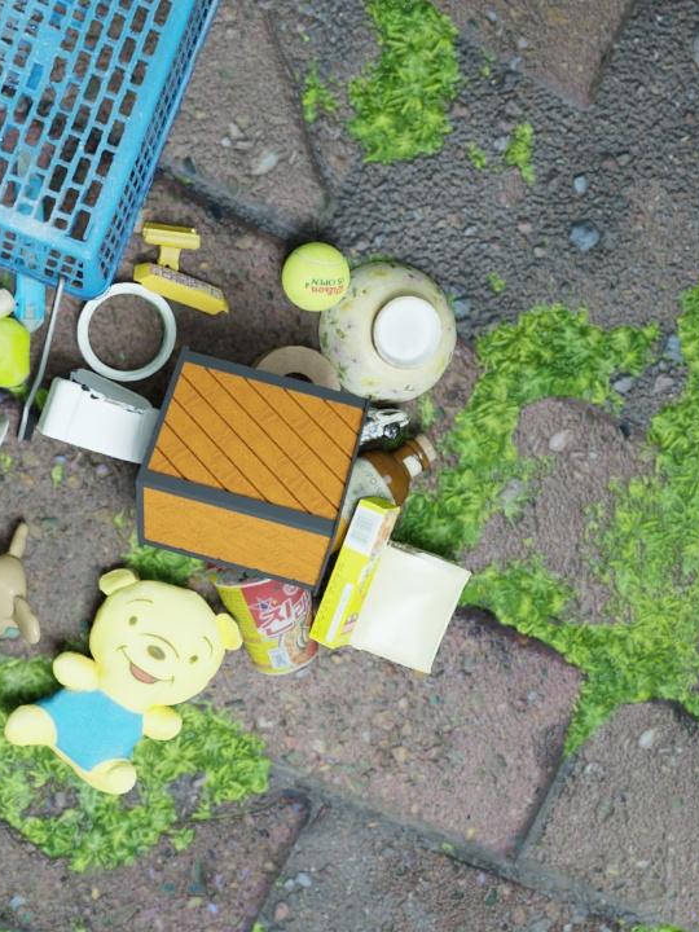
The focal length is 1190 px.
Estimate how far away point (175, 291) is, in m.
1.13
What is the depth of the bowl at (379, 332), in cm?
117.6
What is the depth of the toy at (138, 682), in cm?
114.5
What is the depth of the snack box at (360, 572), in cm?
114.2
